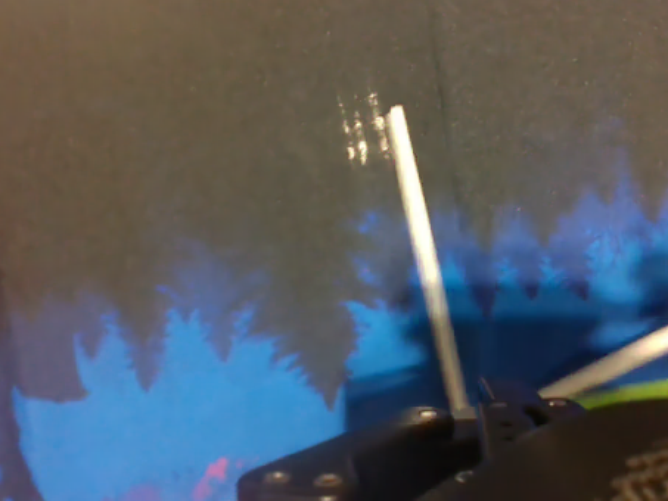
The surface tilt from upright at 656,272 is 90 degrees.
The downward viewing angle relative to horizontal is 85 degrees.
